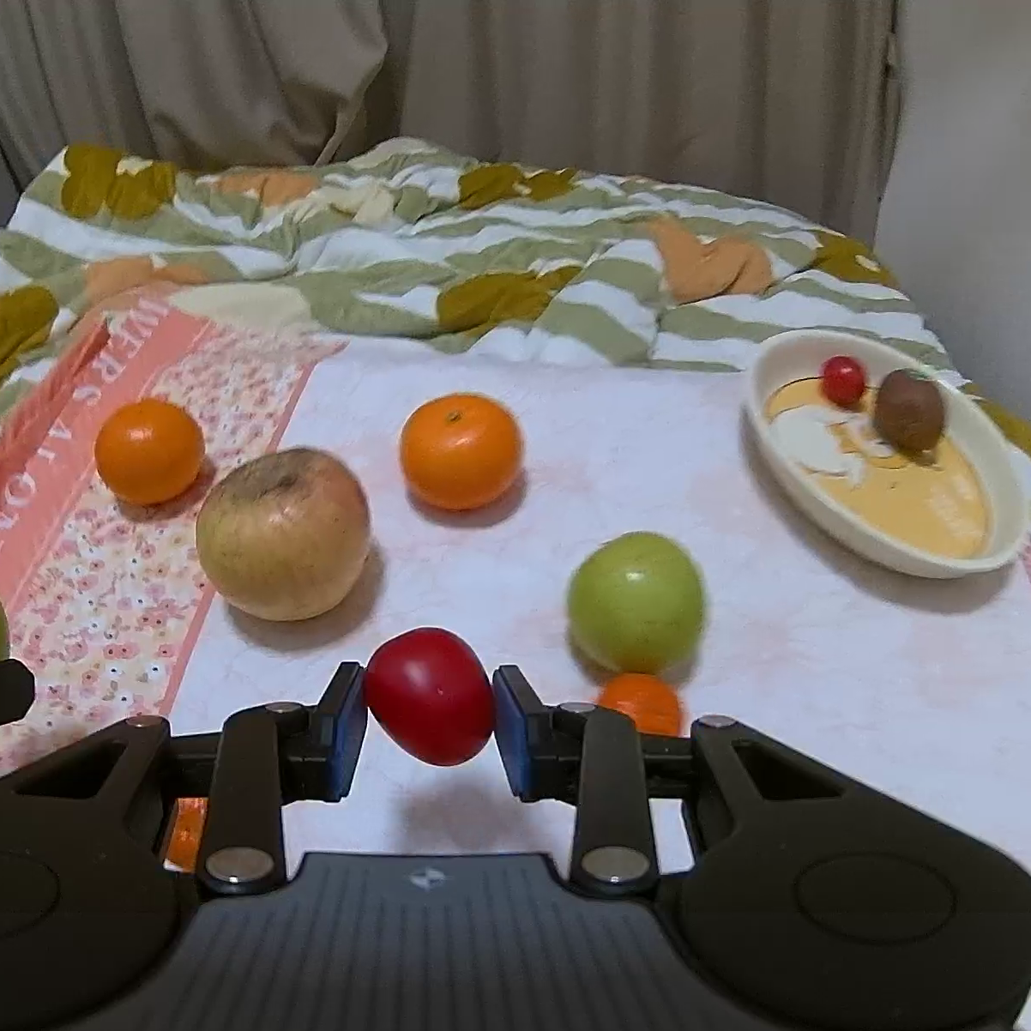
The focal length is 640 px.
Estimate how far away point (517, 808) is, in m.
0.212
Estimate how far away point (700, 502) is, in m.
0.304
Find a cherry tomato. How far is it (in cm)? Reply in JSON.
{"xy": [843, 376], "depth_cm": 33.3}
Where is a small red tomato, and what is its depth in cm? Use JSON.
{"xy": [430, 696], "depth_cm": 13.1}
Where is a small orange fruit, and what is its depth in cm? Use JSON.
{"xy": [642, 700], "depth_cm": 20.6}
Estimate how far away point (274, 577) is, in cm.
23.3
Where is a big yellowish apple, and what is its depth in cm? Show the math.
Position in the image: (284, 534)
Edges: (197, 555), (369, 519)
Size in pixels = √((369 − 197)² + (555 − 519)²) = 176 px
Real size ≈ 7.0 cm
Depth = focal length × real size ÷ size in pixels = 640 × 7.0 ÷ 176 = 25.5 cm
